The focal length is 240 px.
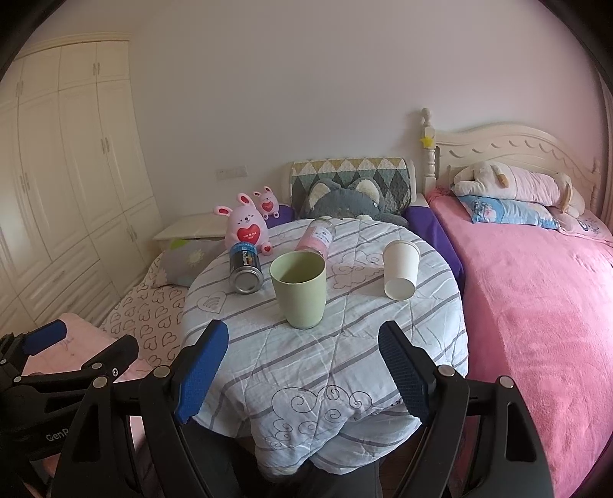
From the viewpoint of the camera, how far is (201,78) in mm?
1206

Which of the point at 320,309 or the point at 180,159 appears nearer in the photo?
the point at 320,309

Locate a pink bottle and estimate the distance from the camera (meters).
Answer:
(318, 238), 0.477 meters

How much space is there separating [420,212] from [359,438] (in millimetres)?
1004

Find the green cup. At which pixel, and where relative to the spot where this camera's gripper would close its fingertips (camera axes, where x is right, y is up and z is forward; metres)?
(299, 289), offset (-0.004, 0.002, 0.169)

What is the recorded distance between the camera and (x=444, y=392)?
6.1 centimetres

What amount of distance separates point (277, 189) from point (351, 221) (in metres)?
1.010

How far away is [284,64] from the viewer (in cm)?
106.6

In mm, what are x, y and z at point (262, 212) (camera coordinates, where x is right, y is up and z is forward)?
(-203, 253, 1183)

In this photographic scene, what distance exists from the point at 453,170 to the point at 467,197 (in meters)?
0.262

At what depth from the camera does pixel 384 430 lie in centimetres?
26.4

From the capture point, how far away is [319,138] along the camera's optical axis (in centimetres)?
129.5

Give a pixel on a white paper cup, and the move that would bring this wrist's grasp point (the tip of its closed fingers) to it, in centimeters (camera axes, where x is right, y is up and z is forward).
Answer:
(400, 268), offset (15.8, 2.6, 22.7)

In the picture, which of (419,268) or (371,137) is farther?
(371,137)

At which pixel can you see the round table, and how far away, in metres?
[330, 387], 0.261 metres

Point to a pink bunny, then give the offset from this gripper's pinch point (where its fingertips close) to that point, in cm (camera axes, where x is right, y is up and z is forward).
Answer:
(247,226), offset (-13.0, 12.1, 41.8)

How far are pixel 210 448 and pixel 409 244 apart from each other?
57.9 cm

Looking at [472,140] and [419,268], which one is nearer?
[419,268]

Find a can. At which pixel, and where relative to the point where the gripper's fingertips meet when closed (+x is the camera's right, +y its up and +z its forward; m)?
(245, 266), offset (-0.103, 0.028, 0.292)

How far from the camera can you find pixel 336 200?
1115 mm

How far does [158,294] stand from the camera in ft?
3.996

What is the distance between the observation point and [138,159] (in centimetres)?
162.5

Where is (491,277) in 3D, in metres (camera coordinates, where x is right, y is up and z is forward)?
(0.595, -0.048, 0.565)
